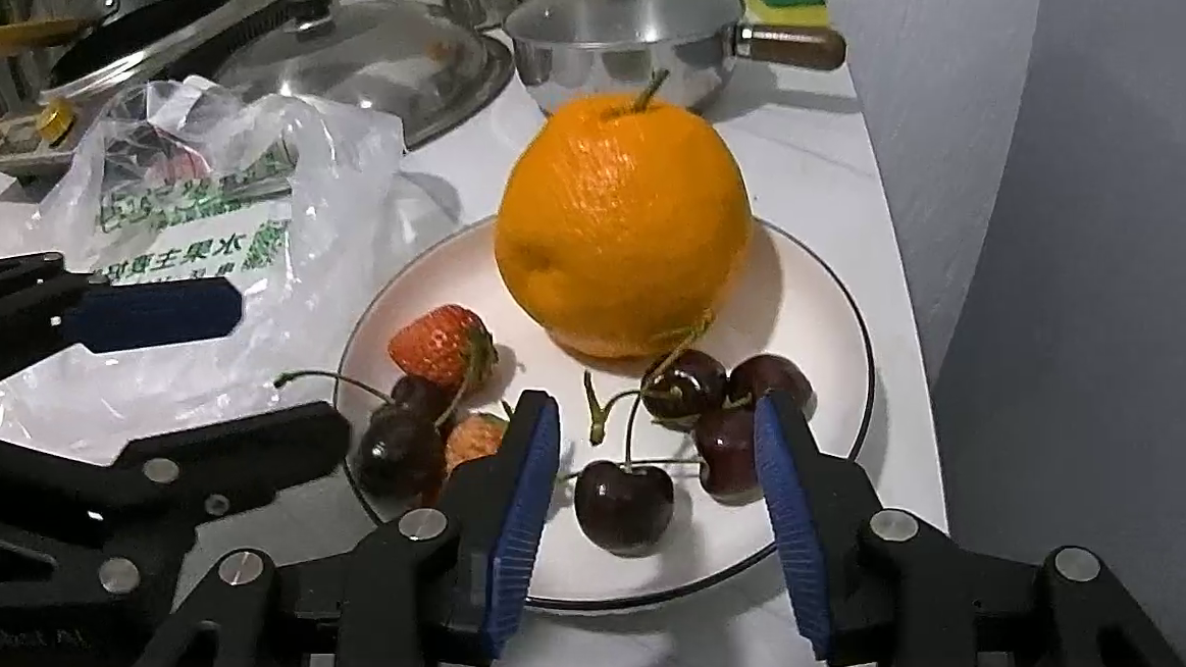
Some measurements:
- Determine whether the large orange at (622, 229) is wider than 4.4 inches.
= No.
- How much distance separates the camera from the large orange at (622, 229) in inches?
= 7
